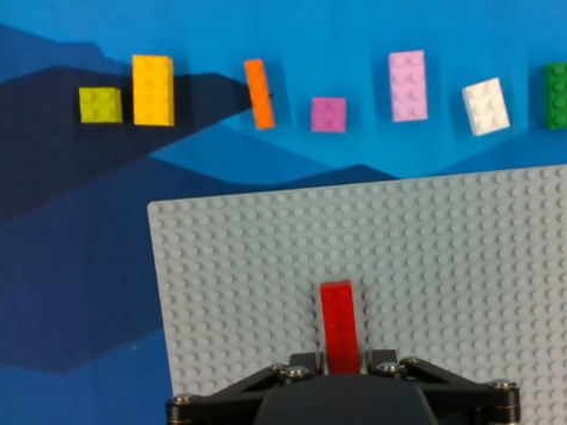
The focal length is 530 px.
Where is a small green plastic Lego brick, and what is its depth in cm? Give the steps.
Pixel: (562, 74)
Edges: (562, 63), (564, 128)
Size in the image = √((564 − 562)² + (128 − 63)²) = 65 px
True size ≈ 3.1 cm
Depth = focal length × true size / size in the image = 530 × 3.1 / 65 = 25.3 cm
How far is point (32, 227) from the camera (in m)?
0.274
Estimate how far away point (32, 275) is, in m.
0.277
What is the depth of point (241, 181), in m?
0.273
